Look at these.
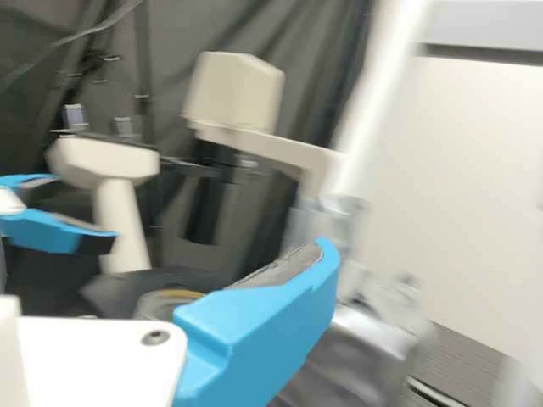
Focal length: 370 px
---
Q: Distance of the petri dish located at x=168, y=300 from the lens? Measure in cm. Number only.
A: 41.0
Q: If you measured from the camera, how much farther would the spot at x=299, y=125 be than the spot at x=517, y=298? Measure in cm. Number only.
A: 38.5
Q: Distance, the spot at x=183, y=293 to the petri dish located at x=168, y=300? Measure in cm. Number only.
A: 2.7
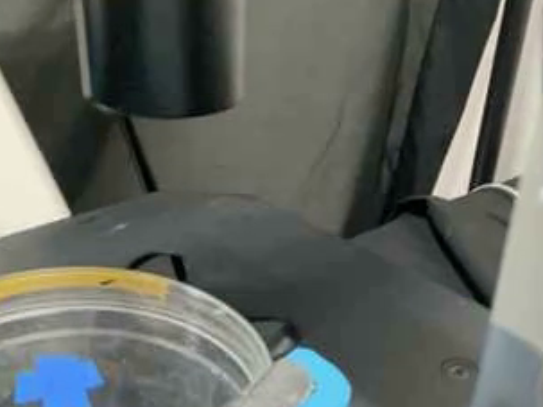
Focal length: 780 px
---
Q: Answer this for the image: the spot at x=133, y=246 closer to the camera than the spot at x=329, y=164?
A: yes
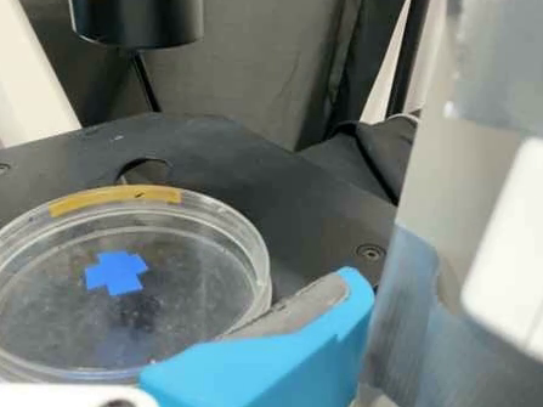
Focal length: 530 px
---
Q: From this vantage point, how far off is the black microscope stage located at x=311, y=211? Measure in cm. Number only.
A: 25.3
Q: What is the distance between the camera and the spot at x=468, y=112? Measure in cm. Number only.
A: 7.2
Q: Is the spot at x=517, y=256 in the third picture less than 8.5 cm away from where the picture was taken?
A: yes
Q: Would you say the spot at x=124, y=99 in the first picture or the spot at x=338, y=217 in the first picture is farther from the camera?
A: spot at x=124, y=99 in the first picture
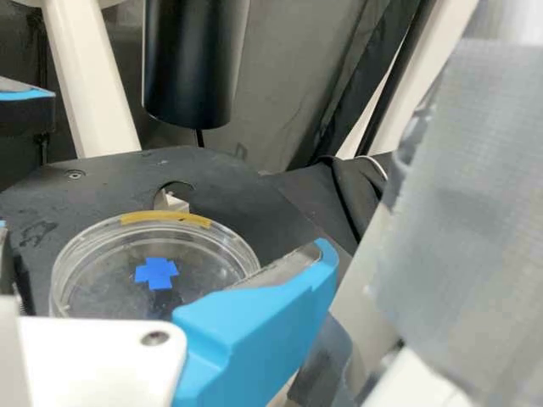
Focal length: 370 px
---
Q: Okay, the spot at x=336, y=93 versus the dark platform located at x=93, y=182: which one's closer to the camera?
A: dark platform located at x=93, y=182
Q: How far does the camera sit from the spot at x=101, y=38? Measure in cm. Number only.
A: 31.5
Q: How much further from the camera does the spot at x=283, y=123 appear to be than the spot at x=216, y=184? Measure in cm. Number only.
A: 76.0
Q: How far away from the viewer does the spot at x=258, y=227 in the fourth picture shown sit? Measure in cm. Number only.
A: 26.2
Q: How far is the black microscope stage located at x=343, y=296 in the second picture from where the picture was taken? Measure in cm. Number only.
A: 29.3
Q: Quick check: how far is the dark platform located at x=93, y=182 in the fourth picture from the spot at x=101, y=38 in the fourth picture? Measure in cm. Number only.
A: 13.7
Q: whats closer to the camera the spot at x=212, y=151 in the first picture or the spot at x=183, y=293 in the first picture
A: spot at x=212, y=151 in the first picture
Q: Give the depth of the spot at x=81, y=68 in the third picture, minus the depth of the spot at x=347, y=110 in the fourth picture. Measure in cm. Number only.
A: -17.6
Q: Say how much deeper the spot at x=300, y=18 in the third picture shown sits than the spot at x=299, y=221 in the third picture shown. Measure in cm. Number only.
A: 76.2
